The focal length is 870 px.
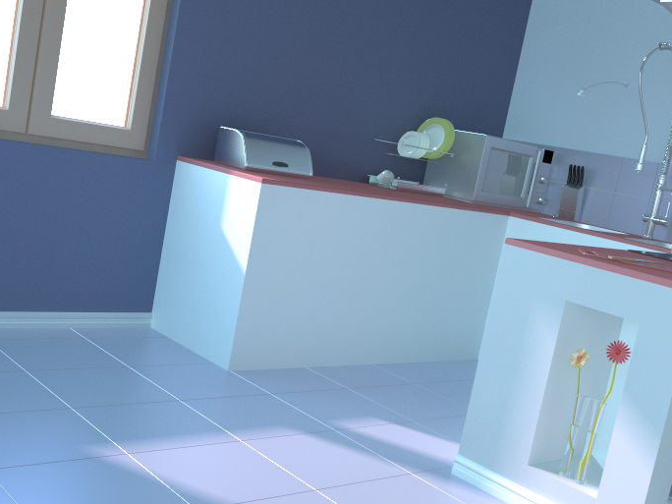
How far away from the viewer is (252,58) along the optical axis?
380 cm

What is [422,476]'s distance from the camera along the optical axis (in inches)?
104

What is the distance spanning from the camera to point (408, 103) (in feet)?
14.8

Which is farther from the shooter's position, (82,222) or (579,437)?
(82,222)

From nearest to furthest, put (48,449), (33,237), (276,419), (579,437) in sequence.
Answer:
1. (48,449)
2. (579,437)
3. (276,419)
4. (33,237)

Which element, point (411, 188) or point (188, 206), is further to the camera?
point (411, 188)

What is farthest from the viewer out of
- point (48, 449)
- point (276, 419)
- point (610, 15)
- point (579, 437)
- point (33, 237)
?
point (610, 15)

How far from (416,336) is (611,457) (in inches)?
68.0

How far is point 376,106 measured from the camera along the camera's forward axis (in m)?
4.36

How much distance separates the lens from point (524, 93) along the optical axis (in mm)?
4981

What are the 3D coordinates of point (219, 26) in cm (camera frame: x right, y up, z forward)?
(-49, 95, 366)

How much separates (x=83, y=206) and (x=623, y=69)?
9.27ft

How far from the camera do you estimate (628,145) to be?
4499 millimetres

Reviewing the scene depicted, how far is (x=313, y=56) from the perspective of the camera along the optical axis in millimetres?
4028

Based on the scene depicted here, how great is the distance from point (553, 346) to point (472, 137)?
2.14 m

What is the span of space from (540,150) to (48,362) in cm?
287

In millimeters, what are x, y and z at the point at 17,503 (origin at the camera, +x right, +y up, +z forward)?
(-728, -574, 1962)

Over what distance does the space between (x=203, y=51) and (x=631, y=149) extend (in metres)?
2.25

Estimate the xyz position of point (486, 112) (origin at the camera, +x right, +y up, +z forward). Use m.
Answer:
(0.85, 0.78, 4.93)

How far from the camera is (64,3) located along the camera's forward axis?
3240 millimetres

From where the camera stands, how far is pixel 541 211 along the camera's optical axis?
4.84m

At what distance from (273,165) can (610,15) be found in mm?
2157
